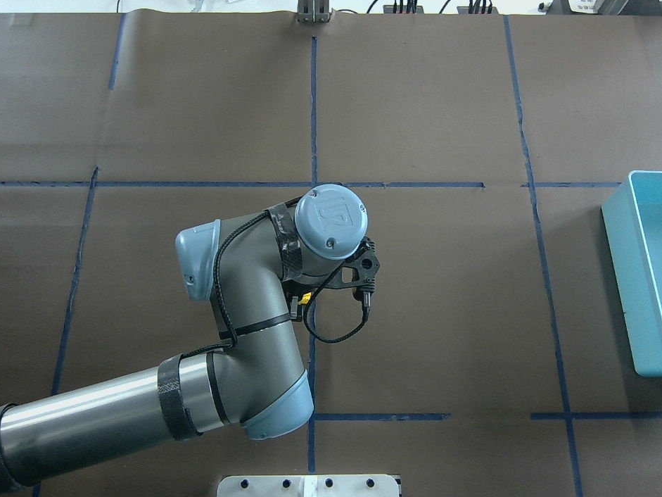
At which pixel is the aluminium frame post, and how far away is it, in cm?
(305, 2), 98.4 cm
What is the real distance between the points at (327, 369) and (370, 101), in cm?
52.2
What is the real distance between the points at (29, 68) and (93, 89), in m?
0.143
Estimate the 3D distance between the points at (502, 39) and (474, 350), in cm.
64.9
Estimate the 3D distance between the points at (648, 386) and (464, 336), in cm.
29.8
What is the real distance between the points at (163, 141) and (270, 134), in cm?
20.2
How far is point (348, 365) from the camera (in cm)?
78.6
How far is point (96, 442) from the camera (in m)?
0.455
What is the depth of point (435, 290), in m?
0.830
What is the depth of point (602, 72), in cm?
98.9
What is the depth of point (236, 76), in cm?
98.1
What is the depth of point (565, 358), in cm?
79.2
